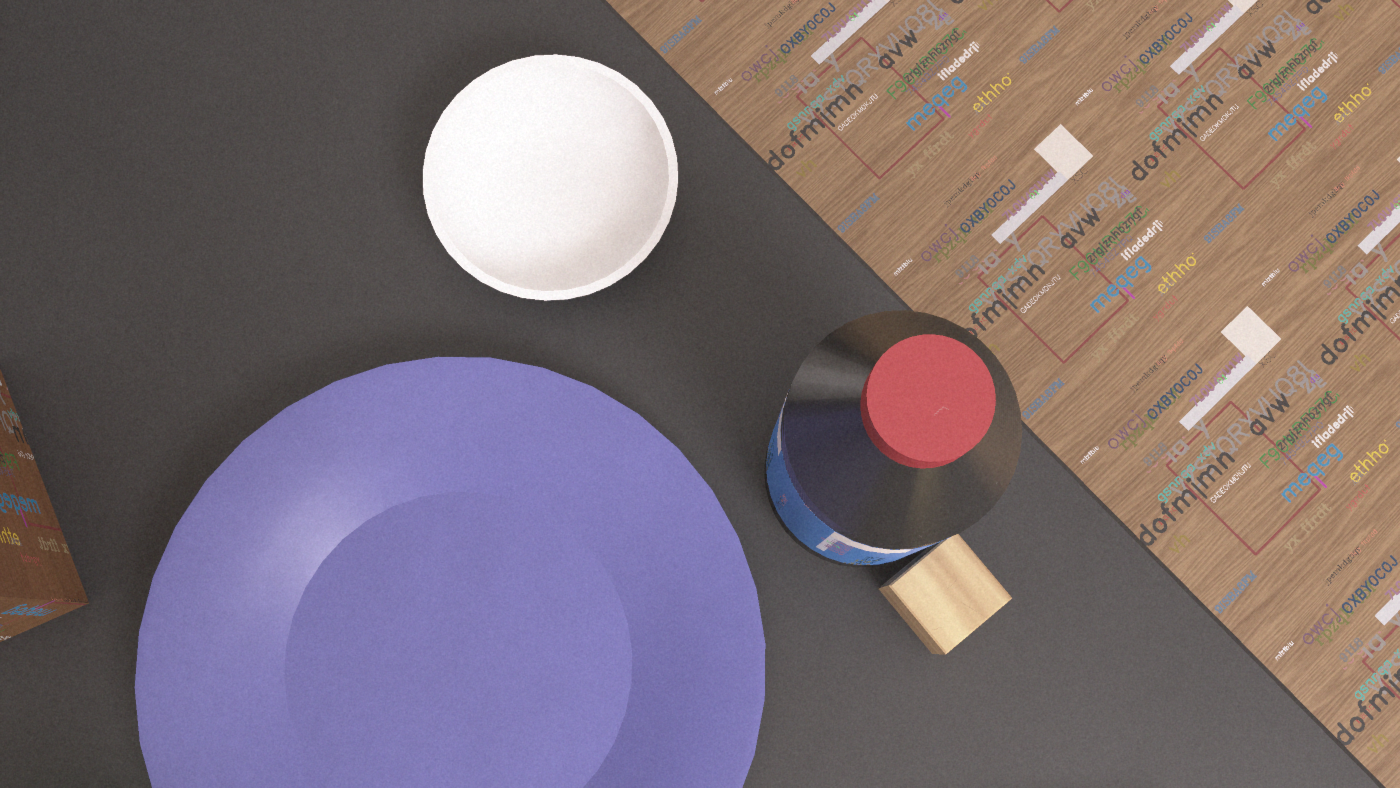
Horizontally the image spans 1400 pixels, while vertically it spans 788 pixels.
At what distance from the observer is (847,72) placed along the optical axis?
1437 mm

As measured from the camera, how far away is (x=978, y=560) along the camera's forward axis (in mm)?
468

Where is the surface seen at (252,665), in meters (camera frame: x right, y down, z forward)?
(-0.143, 0.086, 0.480)

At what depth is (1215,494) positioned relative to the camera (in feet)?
4.504

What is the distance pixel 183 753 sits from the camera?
46.7 centimetres

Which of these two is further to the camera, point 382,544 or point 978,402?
point 382,544

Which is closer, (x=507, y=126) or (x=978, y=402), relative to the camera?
(x=978, y=402)

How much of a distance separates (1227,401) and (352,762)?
1.092 m

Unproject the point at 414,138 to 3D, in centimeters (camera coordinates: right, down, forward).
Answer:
(-9.8, -8.8, 51.8)

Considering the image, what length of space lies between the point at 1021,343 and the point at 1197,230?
0.201m

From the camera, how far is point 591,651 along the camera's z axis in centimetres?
48.5

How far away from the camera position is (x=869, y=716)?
48.7 centimetres

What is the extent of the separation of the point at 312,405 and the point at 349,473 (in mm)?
25

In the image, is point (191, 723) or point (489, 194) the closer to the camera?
point (191, 723)

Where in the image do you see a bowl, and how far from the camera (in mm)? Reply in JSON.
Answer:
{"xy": [550, 177], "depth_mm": 512}

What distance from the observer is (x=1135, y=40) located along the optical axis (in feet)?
4.740

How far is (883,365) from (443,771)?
0.219 metres

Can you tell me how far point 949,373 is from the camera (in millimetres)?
351
